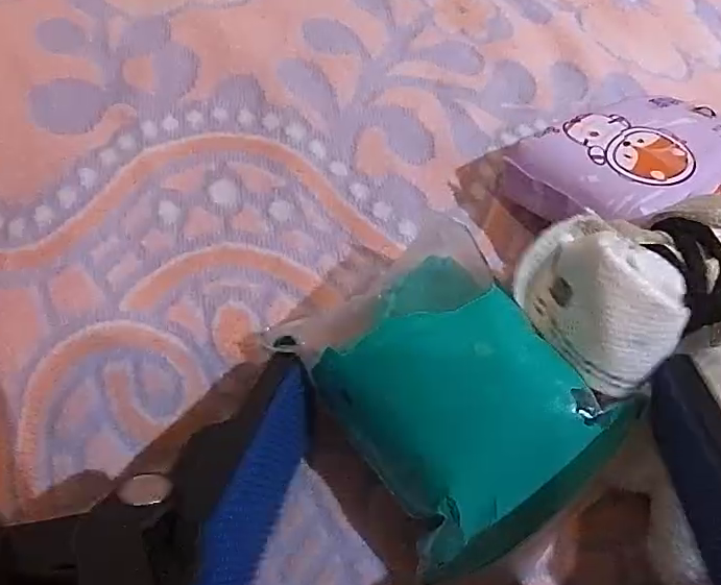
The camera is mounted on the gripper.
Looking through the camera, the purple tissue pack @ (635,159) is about 0.142 m away.
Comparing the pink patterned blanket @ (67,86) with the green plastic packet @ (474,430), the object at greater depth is the pink patterned blanket.
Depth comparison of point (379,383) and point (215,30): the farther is point (215,30).
